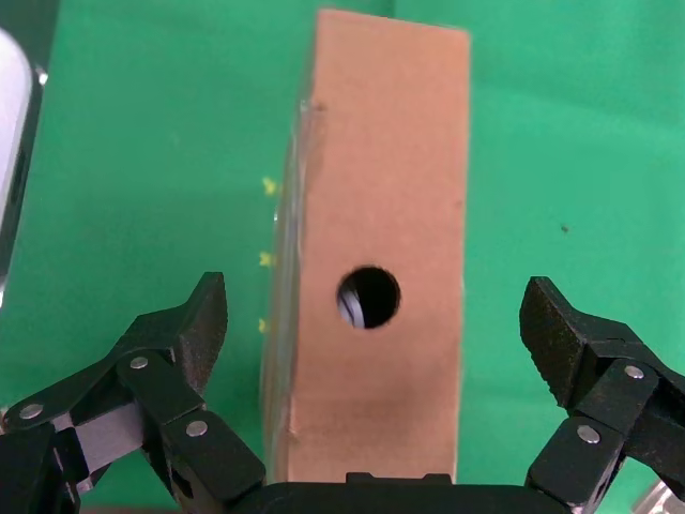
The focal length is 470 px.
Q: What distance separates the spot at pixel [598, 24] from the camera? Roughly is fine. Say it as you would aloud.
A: Forty-four centimetres
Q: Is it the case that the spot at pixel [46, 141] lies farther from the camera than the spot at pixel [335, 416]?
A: Yes
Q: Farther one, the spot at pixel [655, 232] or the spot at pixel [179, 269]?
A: The spot at pixel [655, 232]
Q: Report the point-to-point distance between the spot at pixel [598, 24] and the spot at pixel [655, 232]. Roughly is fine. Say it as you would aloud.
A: Twenty-one centimetres
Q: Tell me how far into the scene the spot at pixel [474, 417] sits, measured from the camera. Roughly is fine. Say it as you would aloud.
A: Forty centimetres
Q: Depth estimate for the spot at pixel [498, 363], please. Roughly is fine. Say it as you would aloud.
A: Forty centimetres
